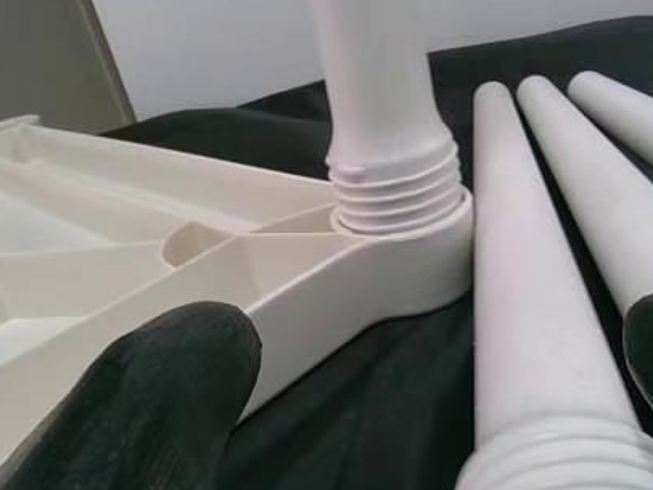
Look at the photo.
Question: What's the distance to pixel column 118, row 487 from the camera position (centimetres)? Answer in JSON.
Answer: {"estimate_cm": 6.3}

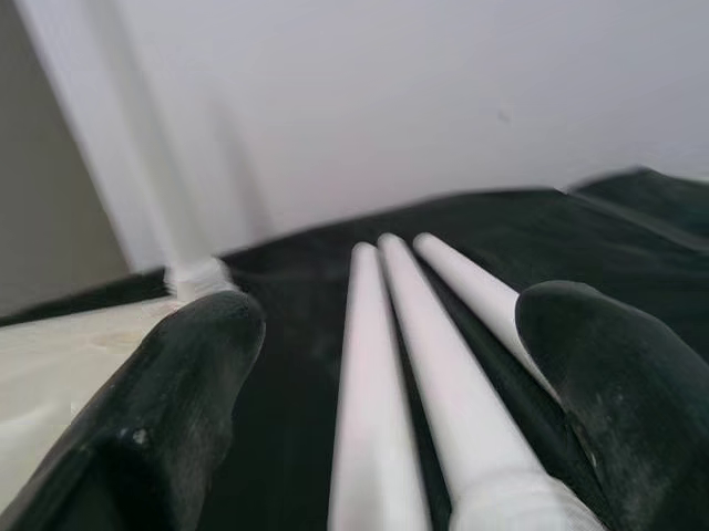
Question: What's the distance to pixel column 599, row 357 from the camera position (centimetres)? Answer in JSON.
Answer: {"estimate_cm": 7.5}

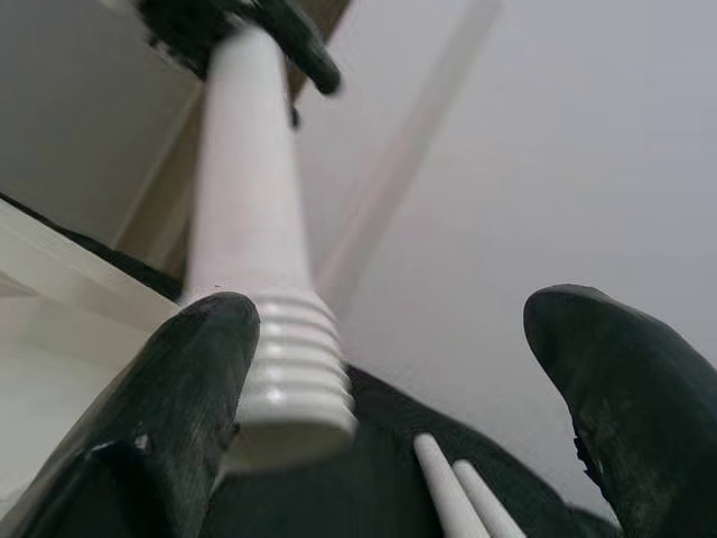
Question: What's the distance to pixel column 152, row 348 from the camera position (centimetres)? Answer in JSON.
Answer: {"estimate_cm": 7.0}

